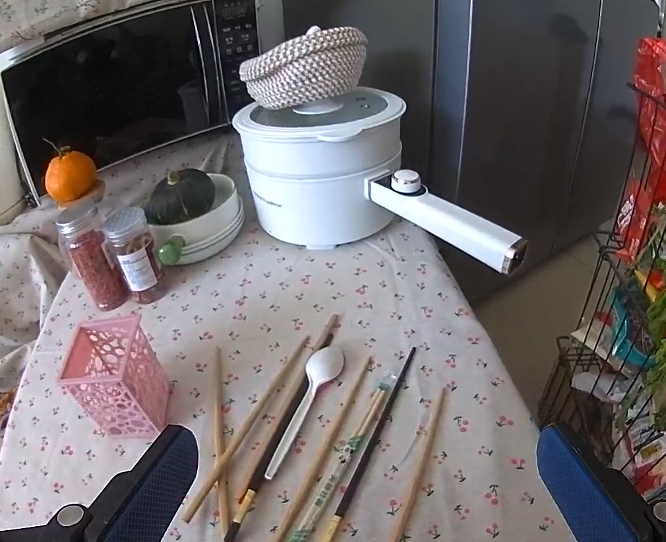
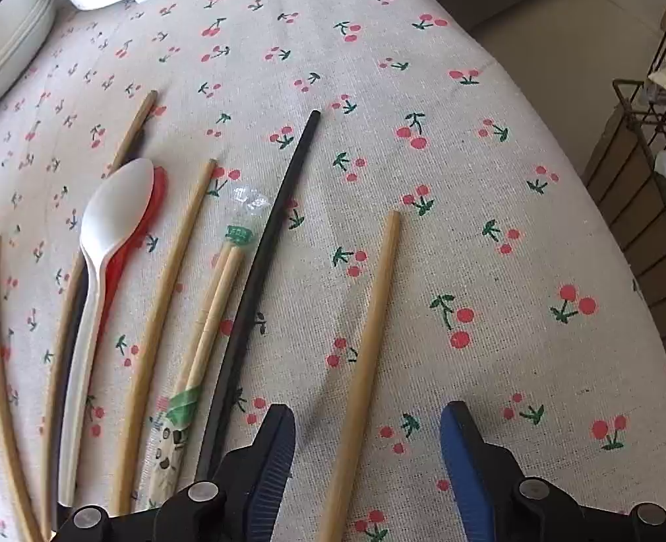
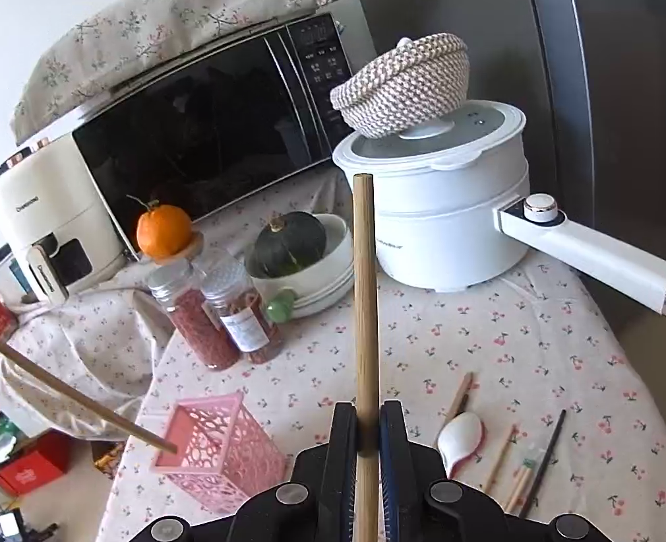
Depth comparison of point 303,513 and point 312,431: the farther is point 312,431.
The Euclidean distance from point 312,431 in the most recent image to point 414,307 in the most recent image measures 19.3 cm.
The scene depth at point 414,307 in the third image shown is 48.0 cm.
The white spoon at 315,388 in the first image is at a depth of 37.9 cm.
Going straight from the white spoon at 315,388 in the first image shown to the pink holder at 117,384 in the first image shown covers 18.6 cm.
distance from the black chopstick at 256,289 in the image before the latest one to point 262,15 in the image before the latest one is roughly 16.5 cm
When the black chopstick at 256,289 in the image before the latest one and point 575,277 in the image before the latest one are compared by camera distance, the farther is the black chopstick at 256,289 in the image before the latest one.
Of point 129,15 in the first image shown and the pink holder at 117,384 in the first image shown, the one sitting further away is point 129,15 in the first image shown.
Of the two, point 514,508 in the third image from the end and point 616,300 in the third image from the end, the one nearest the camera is point 514,508 in the third image from the end.
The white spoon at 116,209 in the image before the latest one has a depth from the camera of 15.5 cm.
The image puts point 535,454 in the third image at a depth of 27.6 cm.
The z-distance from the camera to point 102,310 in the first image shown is 50.2 cm.
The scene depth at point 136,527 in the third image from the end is 6.8 cm.
